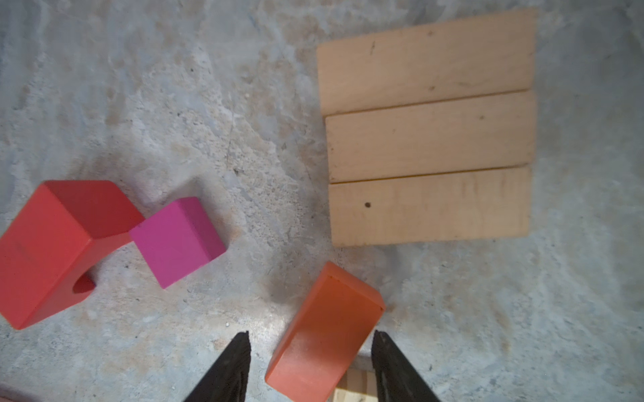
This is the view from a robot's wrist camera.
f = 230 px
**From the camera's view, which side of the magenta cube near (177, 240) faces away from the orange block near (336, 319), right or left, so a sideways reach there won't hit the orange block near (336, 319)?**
Left

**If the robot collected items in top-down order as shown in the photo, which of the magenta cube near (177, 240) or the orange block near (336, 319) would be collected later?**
The orange block

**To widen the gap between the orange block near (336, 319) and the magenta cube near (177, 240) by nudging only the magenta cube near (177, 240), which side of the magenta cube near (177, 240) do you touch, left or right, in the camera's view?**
Right

